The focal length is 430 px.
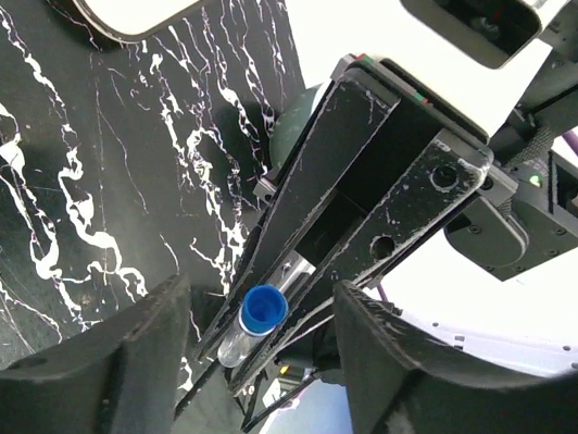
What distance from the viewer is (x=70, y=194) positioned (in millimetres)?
300

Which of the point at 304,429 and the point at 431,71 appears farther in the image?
the point at 304,429

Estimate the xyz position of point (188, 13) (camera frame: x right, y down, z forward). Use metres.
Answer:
(-0.094, -0.189, 0.394)

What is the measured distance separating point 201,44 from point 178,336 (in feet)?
1.218

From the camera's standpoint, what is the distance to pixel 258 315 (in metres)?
0.132

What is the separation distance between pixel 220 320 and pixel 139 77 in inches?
10.72

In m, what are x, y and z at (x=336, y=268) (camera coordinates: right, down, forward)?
(0.017, 0.019, 0.159)

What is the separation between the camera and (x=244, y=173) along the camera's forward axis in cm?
48.4

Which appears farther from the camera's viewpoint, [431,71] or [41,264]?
[41,264]

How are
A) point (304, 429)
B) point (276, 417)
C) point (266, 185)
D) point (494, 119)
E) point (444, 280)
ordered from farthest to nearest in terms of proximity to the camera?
point (444, 280)
point (304, 429)
point (276, 417)
point (266, 185)
point (494, 119)

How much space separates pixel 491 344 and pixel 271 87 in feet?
1.235

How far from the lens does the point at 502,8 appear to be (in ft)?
0.386

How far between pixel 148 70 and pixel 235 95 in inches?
4.86

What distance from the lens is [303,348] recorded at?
0.475 metres

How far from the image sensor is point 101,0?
0.315 m

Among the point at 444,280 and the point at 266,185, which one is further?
the point at 444,280

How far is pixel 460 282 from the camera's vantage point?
727 mm

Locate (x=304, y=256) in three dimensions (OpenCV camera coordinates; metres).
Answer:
(0.007, 0.019, 0.200)

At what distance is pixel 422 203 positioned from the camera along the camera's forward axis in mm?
148

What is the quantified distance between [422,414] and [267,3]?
55.5 centimetres

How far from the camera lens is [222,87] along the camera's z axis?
17.80 inches

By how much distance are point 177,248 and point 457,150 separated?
0.299 metres

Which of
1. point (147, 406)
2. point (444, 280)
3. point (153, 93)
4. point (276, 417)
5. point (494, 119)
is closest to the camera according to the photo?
point (147, 406)
